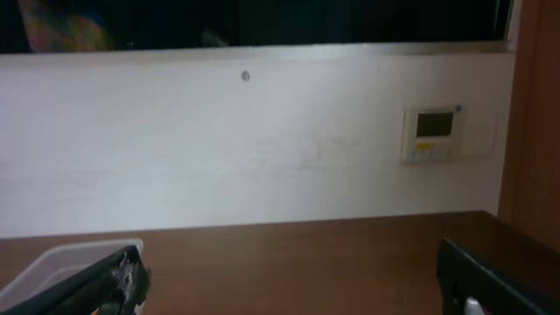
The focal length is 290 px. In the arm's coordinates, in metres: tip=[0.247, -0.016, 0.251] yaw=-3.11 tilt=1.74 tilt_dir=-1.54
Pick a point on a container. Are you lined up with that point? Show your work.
Container: pixel (66, 258)
Spot straight below the gripper: below the image
Gap right in the image ≈ -0.308 m
Gap up in the image ≈ 0.265 m
Image right, in the arm's axes = (cos(yaw), sin(yaw)) = (cos(-3.11), sin(-3.11)) = (-1.000, -0.032)
Image up, in the arm's axes = (-sin(yaw), cos(yaw)) = (0.032, -1.000)
Move = gap right * image right + gap up * image up = -0.308 * (-1.000, -0.032) + 0.265 * (0.032, -1.000) = (0.316, -0.255) m
Goal = tip + move = (0.247, -0.016) + (0.316, -0.255) = (0.563, -0.271) m
Distance to move = sqrt(0.316^2 + (-0.255)^2) = 0.406 m
Lined up (within 0.02 m)? 0.406 >= 0.02, so no
